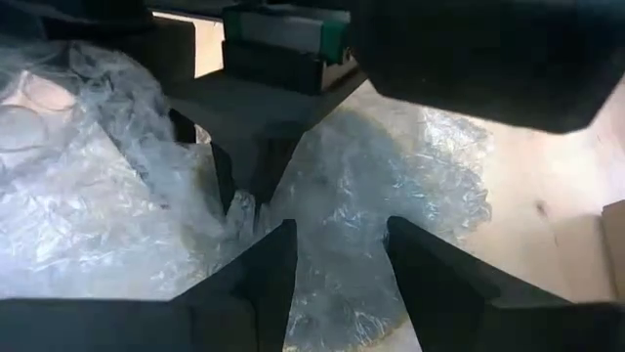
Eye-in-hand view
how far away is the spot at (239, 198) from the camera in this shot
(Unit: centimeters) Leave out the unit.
12.8

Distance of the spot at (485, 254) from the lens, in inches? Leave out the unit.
8.7

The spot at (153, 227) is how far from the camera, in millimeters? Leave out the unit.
128

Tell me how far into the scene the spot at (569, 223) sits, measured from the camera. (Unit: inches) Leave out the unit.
9.5

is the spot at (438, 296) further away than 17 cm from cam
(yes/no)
No.

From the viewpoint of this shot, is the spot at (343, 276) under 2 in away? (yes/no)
No.

